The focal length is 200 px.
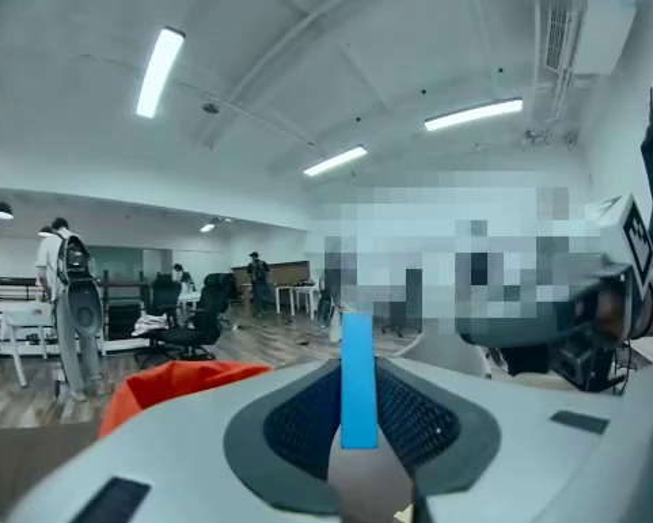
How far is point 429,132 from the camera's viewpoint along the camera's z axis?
2764mm

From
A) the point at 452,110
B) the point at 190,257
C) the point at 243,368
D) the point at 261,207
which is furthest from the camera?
the point at 190,257

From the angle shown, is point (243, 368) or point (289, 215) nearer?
point (243, 368)

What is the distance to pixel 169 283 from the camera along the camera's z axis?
8.194 feet

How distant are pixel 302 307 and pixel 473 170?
520.1cm

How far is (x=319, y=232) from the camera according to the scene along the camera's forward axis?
5.006 metres

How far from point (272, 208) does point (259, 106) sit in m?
2.071

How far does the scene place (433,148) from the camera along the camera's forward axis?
3072 millimetres

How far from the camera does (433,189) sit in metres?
3.360

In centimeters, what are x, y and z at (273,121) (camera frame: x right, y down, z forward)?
(-89.1, -221.4, 288.2)

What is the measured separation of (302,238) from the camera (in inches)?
210.72

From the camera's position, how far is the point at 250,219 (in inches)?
154.84

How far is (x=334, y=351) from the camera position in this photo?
2.690 metres

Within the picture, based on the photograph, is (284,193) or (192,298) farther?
(284,193)

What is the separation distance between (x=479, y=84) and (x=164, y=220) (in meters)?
7.098

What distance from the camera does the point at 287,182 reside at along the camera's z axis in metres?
4.570

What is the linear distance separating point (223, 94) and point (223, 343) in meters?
3.698

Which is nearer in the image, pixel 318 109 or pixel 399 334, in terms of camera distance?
pixel 318 109

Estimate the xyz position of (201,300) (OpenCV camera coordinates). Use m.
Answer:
(-1.574, 0.491, 2.401)

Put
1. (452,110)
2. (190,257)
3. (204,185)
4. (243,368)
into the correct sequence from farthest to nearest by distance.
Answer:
(190,257) > (204,185) > (452,110) > (243,368)

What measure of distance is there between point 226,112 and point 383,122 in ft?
7.962

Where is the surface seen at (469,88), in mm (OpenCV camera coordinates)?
(1806, -2306, 1811)

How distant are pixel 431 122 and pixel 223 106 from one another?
9.215ft
